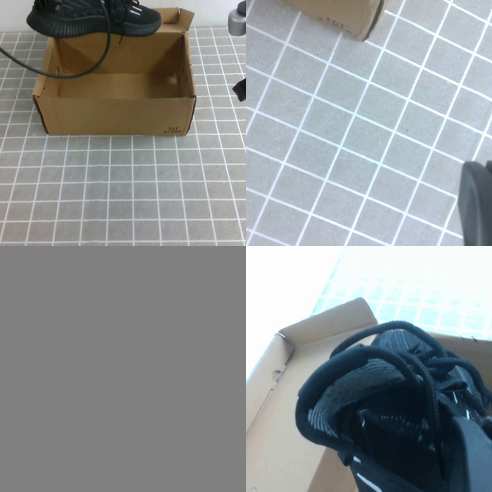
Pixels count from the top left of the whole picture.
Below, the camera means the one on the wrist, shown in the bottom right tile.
Q: How far apart are pixel (478, 362) and pixel (469, 305) in real space, point to point? Round it.
A: About 0.20 m.
Q: Pixel (478, 362) — depth? Round it.
A: About 0.39 m.
Q: What's the camera depth reading for pixel (261, 308)? Round it.
A: Depth: 0.50 m.
Q: From where this photo was taken, how far away is pixel (476, 275)? Round it.
A: The depth is 0.59 m.
Q: For this image, determine the depth of pixel (469, 305). Round it.
A: Looks like 0.56 m.
Q: In this image, which is closer: pixel (405, 276) or pixel (491, 370)?
A: Pixel (491, 370), I think.
